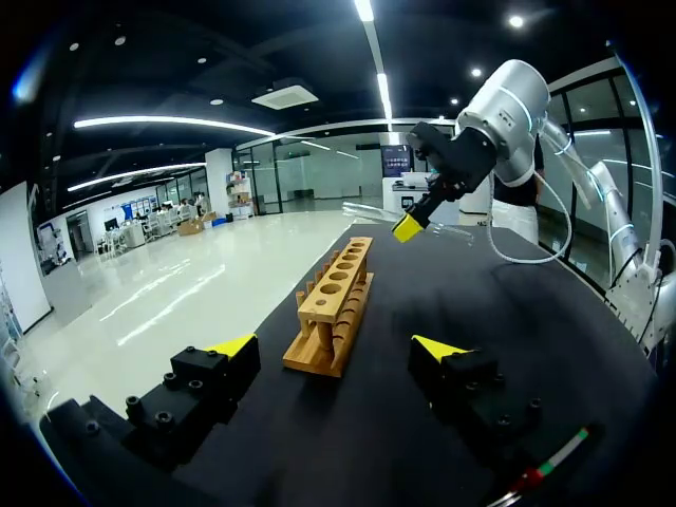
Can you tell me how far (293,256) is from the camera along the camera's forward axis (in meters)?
3.18

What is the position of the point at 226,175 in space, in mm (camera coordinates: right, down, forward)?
(-3402, -2398, 5558)

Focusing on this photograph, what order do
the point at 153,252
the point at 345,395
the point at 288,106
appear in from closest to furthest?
the point at 345,395
the point at 288,106
the point at 153,252

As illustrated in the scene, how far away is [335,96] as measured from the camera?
3492 mm

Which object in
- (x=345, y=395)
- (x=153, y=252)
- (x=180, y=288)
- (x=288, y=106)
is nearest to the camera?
(x=345, y=395)

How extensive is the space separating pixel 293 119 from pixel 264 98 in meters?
1.79

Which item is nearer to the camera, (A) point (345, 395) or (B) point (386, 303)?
(A) point (345, 395)

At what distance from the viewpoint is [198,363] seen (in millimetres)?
61

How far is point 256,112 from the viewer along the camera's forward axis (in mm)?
3667

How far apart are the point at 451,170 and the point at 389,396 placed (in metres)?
0.27

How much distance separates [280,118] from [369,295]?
5.36 meters

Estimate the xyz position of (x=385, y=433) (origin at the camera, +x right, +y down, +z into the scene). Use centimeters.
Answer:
(3.6, 15.2, 14.5)

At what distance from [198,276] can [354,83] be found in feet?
13.26

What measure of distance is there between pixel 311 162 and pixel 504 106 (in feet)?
20.80

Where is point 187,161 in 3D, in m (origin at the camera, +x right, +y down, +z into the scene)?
(-4.822, -3.003, 5.179)

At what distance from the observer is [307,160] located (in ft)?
19.27

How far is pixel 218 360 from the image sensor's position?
0.07 metres

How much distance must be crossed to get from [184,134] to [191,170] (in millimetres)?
2329

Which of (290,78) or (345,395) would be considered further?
(290,78)

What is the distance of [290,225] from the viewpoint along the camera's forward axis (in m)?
4.66

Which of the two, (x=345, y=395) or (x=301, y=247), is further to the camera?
(x=301, y=247)

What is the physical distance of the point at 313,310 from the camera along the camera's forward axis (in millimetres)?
204

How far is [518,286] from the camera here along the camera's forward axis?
0.34m
